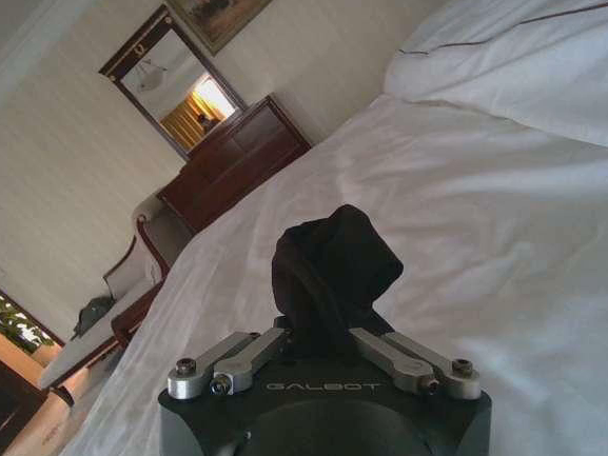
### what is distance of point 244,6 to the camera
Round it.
318 cm.

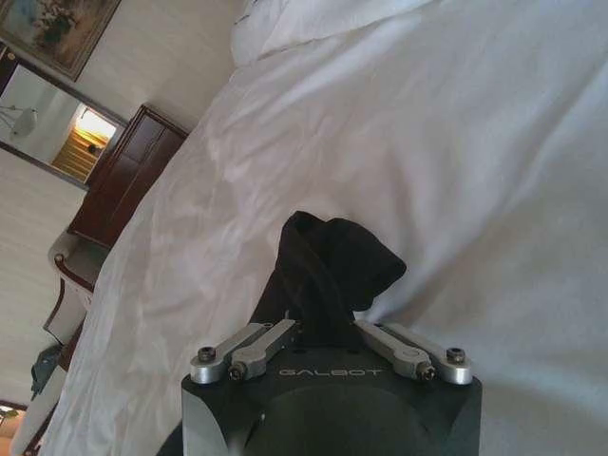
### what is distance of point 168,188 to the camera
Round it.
105 cm.

